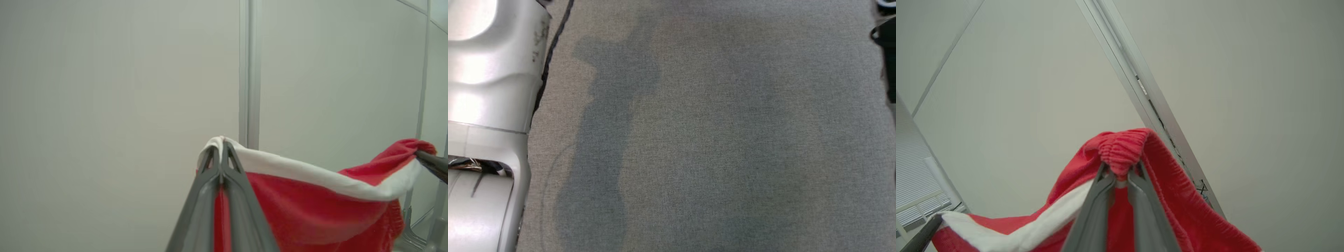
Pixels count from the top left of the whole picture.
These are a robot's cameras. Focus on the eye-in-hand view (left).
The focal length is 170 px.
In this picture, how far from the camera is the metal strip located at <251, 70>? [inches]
approx. 18.7 in
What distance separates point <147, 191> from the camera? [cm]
approx. 41.8 cm
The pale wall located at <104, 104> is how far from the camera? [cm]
approx. 35.9 cm
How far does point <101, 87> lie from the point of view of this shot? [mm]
approx. 351 mm
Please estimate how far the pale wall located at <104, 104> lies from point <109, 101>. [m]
approx. 0.013 m
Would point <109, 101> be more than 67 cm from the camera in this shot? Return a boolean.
false
